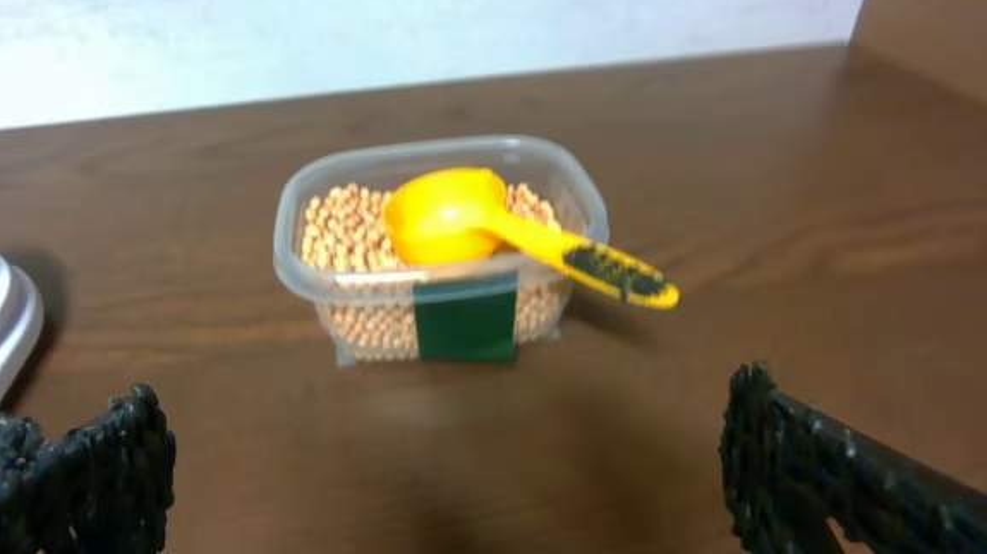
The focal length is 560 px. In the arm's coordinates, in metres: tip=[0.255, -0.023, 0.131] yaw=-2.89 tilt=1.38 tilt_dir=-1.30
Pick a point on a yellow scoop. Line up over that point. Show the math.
Yellow scoop: at (450, 222)
Spot straight below the gripper: below the image
Offset right in the image ≈ 0.002 m
Offset up in the image ≈ 0.172 m
Image right, in the arm's axes = (cos(yaw), sin(yaw)) = (cos(-2.89), sin(-2.89)) = (-0.969, -0.249)
Image up, in the arm's axes = (-sin(yaw), cos(yaw)) = (0.249, -0.969)
Move = offset right * image right + offset up * image up = 0.002 * (-0.969, -0.249) + 0.172 * (0.249, -0.969) = (0.041, -0.167) m
Target = tip + move = (0.255, -0.023) + (0.041, -0.167) = (0.296, -0.190) m
Length of the move = sqrt(0.041^2 + (-0.167)^2) = 0.172 m
Already lined up (within 0.02 m)? 0.172 >= 0.02, so no
